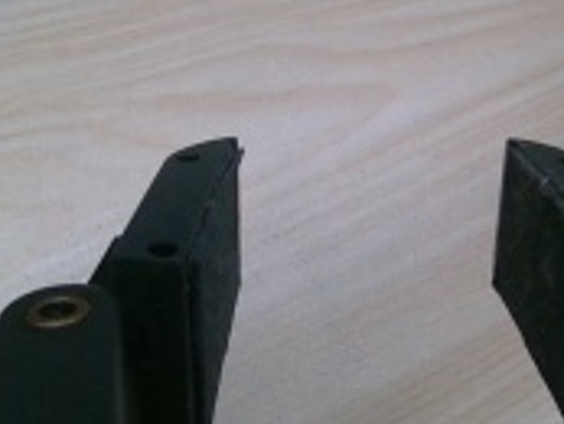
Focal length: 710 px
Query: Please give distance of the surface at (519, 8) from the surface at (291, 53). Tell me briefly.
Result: 8.4 centimeters or so.
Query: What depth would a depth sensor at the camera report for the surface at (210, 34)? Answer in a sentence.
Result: It's roughly 20.9 centimeters from the lens.
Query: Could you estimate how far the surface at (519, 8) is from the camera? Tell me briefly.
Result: 23.3 centimeters from the camera.
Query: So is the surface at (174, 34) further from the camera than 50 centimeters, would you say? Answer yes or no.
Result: No.
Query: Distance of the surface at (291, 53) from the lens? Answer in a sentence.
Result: I'd say 20.9 centimeters.
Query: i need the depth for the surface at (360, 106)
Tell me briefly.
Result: Looks like 20.2 centimeters.
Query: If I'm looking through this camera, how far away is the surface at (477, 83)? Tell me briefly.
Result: About 21.3 centimeters from the camera.
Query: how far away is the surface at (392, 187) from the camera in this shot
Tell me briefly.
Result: Close to 18.9 centimeters.
